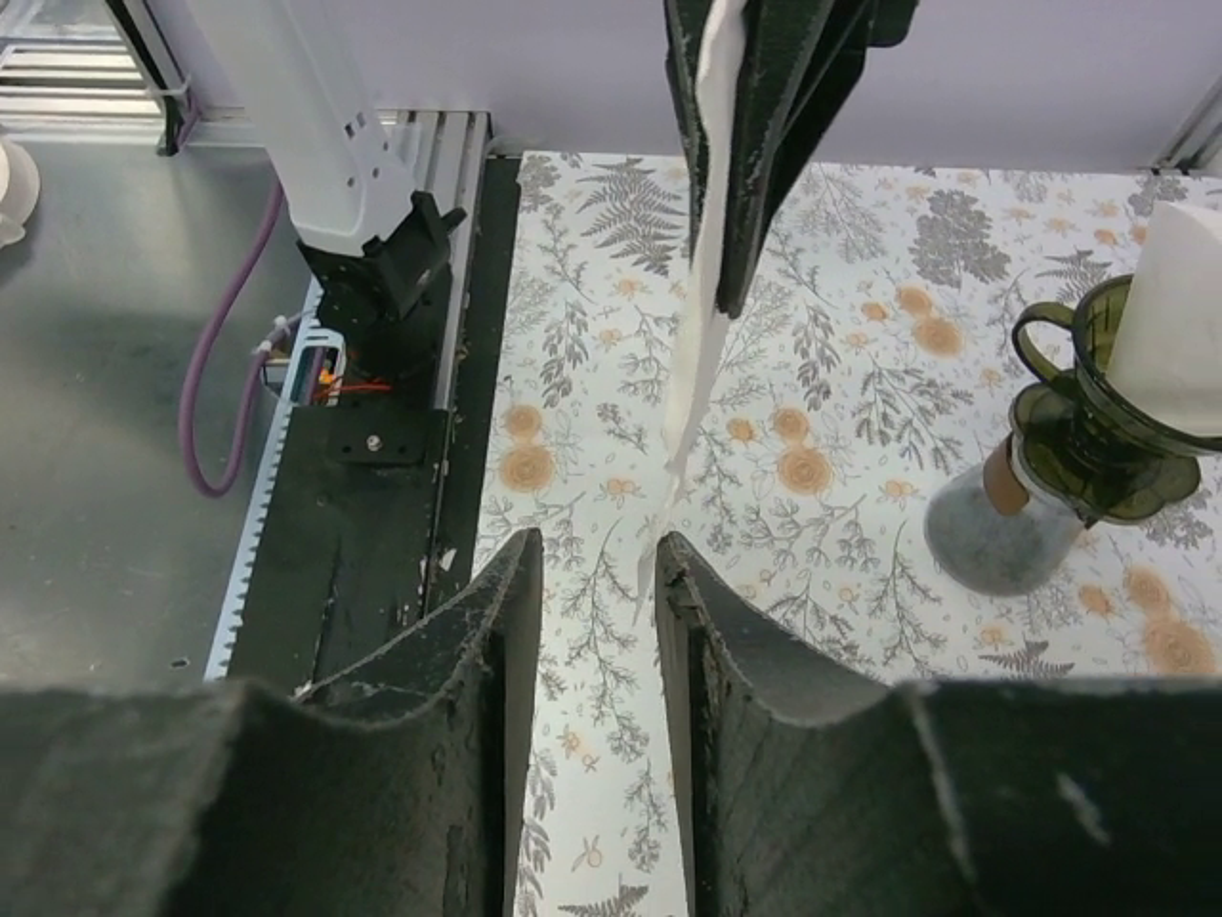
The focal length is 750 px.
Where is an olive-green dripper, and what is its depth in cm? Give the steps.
Position in the image: (1100, 453)
Edges: (1040, 305), (1156, 513)
Span in the image = sqrt((1156 - 1040)^2 + (513 - 305)^2) = 238 px
Real span ≈ 12.5 cm
Distance from the camera = focal length * real span / span in the image = 750 * 12.5 / 238 = 39.4 cm
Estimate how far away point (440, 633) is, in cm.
9.5
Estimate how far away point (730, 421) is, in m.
0.568
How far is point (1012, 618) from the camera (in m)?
0.492
